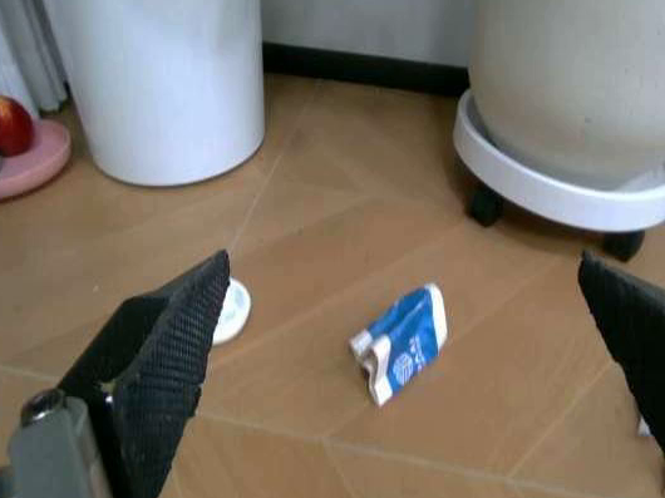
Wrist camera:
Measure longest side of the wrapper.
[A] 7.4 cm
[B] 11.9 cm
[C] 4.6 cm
[B] 11.9 cm

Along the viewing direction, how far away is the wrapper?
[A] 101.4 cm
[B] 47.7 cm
[B] 47.7 cm

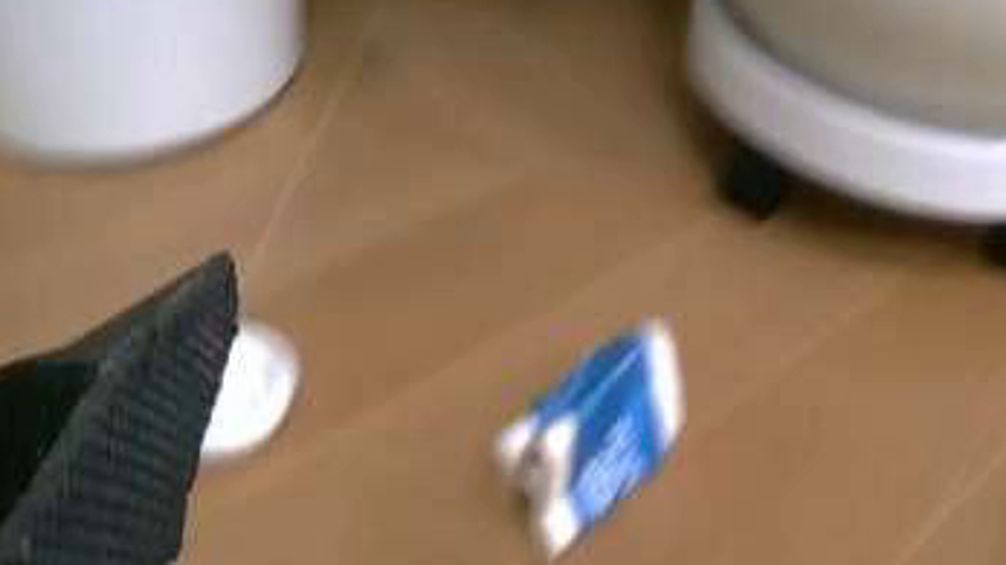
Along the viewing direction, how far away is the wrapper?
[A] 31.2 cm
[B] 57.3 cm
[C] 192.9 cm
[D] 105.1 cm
[B] 57.3 cm

